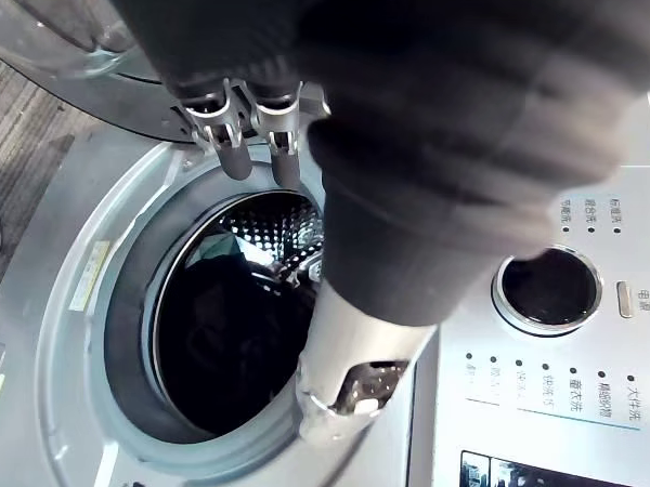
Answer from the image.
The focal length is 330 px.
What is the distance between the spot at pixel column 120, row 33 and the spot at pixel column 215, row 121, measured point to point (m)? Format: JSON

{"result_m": 0.23}

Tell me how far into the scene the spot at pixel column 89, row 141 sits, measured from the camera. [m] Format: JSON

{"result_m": 0.57}

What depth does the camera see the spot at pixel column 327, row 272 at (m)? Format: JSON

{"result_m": 0.08}

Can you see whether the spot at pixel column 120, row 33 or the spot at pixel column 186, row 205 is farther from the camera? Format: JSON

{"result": "spot at pixel column 186, row 205"}

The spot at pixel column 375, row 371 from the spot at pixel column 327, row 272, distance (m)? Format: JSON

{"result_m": 0.03}

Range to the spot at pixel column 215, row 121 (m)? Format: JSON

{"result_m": 0.14}

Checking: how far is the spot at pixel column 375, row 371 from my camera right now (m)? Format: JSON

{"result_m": 0.09}

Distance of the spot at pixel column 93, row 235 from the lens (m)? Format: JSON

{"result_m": 0.43}

